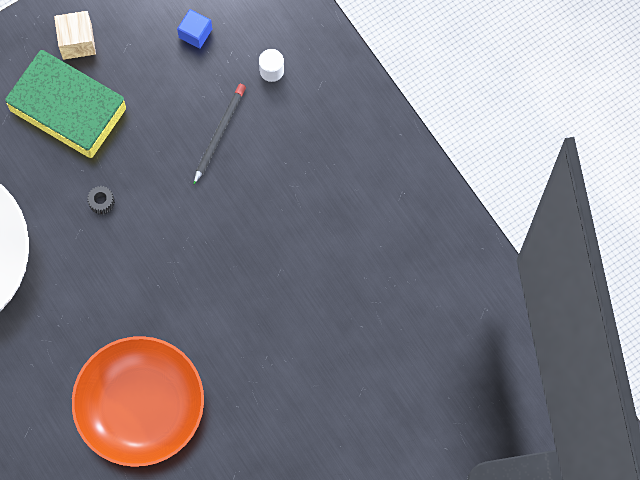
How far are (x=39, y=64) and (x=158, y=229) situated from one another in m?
0.230

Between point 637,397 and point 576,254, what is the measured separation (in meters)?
1.277

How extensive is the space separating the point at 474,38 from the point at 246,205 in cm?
103.7

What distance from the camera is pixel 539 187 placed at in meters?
2.768

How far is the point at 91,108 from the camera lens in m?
1.909

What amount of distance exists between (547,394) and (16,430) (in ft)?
1.861

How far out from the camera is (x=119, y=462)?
1789 mm

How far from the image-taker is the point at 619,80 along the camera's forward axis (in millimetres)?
2823

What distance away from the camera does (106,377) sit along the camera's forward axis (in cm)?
184.1

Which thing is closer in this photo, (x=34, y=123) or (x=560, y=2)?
(x=34, y=123)

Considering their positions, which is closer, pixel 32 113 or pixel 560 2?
pixel 32 113

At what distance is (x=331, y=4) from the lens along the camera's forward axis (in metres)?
1.981

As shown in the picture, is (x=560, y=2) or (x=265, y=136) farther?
(x=560, y=2)

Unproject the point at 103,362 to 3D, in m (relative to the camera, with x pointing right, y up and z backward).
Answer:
(-0.231, -0.131, -1.835)

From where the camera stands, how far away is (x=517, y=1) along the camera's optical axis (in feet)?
9.397

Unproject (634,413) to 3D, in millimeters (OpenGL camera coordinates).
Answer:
(247, -136, -1349)

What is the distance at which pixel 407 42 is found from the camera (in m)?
2.842
